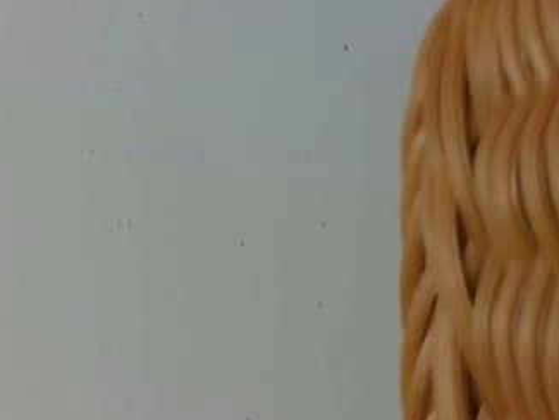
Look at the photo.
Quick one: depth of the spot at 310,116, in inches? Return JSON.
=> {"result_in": 12.3}
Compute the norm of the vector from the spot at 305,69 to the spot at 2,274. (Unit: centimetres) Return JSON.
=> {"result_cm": 10.7}
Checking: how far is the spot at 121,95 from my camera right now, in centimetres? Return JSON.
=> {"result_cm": 28.5}
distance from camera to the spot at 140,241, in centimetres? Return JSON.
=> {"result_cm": 28.4}
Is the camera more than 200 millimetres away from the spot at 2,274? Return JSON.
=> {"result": true}
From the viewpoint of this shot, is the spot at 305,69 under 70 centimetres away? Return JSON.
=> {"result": true}
